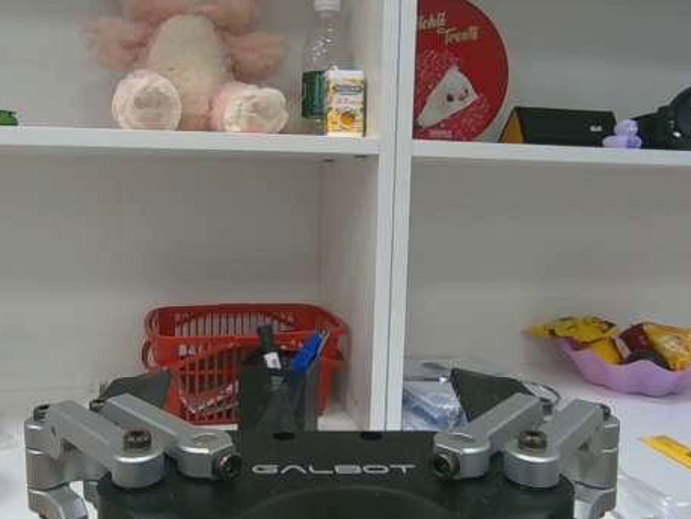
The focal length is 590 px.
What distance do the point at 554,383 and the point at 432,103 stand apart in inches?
18.32

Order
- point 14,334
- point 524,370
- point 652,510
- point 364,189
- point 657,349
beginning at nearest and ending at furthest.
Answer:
point 652,510
point 364,189
point 14,334
point 657,349
point 524,370

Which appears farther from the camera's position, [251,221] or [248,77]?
[251,221]

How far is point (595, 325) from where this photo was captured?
3.147 feet

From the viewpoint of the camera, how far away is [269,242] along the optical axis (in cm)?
86.9

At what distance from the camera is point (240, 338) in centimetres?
67.9

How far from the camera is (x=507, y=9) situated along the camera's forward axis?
3.082ft

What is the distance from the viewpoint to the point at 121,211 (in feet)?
2.612

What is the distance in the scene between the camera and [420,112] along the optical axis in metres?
0.833

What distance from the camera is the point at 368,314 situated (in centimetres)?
69.4

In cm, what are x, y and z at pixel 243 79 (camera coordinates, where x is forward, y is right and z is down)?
(73.7, -13.0, -22.9)

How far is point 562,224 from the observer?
3.360 feet

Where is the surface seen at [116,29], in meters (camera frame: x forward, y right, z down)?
(0.669, -0.270, -0.273)

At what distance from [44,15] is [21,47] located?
52 mm

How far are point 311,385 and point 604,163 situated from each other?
17.66 inches

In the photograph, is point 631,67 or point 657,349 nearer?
point 657,349

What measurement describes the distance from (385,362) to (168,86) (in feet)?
1.269

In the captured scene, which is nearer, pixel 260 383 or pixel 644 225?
pixel 260 383

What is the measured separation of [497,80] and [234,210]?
0.420 m

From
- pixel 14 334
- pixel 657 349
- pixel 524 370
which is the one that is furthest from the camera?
pixel 524 370

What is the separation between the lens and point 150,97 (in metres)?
0.592

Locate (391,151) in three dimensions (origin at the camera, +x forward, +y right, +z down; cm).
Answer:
(65.6, 4.9, -11.9)

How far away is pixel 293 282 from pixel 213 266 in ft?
0.404
